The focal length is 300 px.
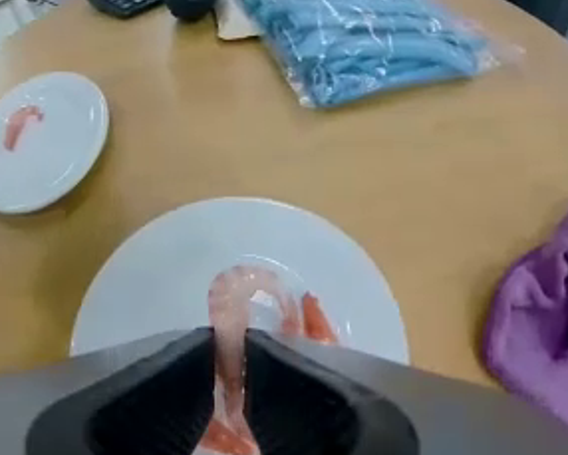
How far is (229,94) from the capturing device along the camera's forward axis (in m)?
0.222

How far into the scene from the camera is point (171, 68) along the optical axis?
23.9 cm

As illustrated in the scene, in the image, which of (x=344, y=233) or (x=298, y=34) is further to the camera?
(x=298, y=34)

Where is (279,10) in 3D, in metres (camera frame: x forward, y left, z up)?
(0.237, -0.001, 0.200)

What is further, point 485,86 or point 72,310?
point 485,86

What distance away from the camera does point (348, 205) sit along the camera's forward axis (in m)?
0.179

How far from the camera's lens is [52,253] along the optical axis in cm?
14.9

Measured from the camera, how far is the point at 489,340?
0.140 m

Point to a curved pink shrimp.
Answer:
(229, 334)

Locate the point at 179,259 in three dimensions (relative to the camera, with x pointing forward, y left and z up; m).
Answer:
(0.147, 0.052, -0.017)

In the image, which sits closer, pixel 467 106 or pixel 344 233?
pixel 344 233

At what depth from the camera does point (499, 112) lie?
0.234 m

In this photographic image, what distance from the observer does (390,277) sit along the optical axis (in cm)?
16.0

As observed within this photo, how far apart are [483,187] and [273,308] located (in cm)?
16.4

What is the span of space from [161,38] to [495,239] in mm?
350

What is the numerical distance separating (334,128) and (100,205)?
169mm

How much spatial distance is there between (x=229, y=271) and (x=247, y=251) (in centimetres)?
1.4

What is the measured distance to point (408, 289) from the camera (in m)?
0.158
